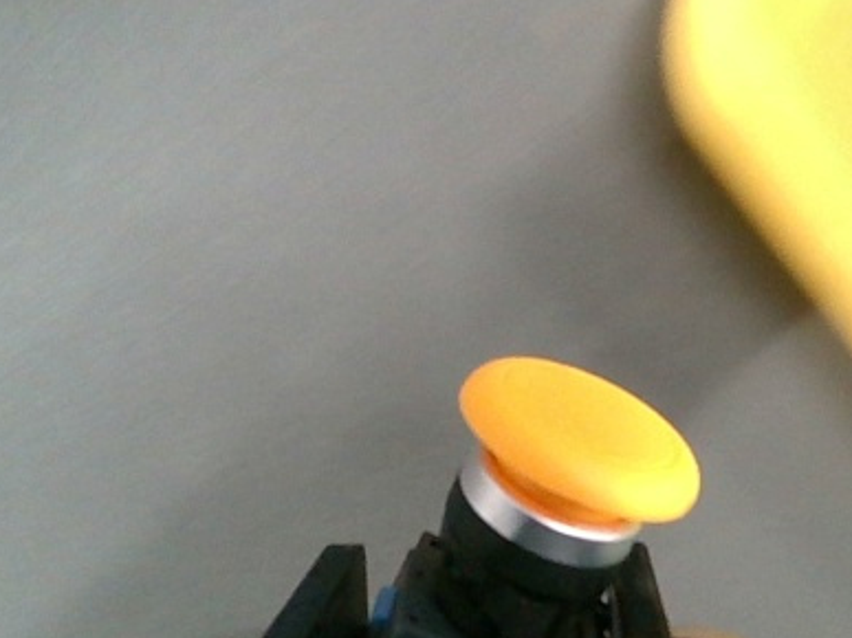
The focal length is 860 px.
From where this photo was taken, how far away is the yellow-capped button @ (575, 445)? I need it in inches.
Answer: 5.5 inches, roughly.
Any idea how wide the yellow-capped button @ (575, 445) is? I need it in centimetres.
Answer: About 4.3 centimetres.
